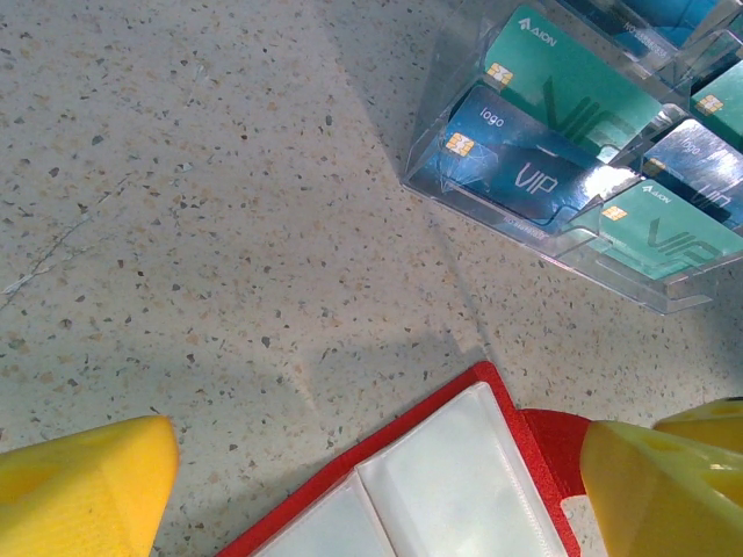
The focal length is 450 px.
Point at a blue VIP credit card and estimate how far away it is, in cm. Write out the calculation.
Position in the image: (690, 161)
Edge pixels: (686, 199), (723, 142)
Size in pixels = sqrt((723 - 686)^2 + (199 - 142)^2) = 68 px
Real size ≈ 3.2 cm
Depth = focal length * real size / size in pixels = 450 * 3.2 / 68 = 21.2 cm
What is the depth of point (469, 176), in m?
0.215
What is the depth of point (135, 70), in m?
0.176
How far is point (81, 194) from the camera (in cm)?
15.9
